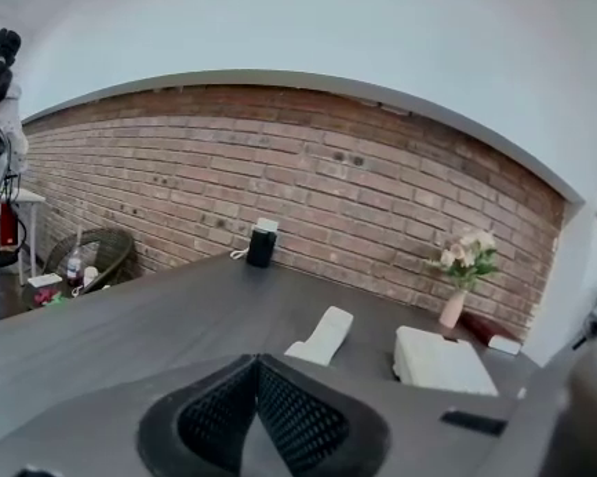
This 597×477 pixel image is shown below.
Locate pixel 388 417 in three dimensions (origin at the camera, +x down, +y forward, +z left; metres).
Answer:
(0.057, 0.054, -0.032)

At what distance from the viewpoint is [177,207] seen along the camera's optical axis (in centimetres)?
81.6

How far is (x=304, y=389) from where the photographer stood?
7.0 cm

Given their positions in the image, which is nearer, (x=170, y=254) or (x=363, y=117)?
(x=363, y=117)

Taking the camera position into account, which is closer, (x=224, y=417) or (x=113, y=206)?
(x=224, y=417)

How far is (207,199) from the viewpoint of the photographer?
2.628ft

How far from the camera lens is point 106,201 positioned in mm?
855

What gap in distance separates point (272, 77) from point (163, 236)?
81.3cm

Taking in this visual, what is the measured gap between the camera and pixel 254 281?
52.4 cm

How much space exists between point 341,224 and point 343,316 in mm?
452

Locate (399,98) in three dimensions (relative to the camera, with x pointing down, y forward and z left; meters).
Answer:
(-0.466, 0.623, -0.355)

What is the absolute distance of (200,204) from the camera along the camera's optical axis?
0.805 meters

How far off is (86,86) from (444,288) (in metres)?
2.153

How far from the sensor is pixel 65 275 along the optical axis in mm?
622

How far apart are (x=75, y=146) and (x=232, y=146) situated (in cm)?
128.8

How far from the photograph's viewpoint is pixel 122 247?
74.8 centimetres

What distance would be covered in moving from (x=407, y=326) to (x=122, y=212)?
1.323 metres

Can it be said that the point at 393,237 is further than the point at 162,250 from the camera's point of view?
No

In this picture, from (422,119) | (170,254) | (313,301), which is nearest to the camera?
(313,301)

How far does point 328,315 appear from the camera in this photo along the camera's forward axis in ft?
1.146

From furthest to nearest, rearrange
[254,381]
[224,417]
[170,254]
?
[170,254] → [254,381] → [224,417]

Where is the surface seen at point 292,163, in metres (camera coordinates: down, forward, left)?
(-0.282, 0.764, 0.015)

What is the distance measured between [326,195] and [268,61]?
527mm
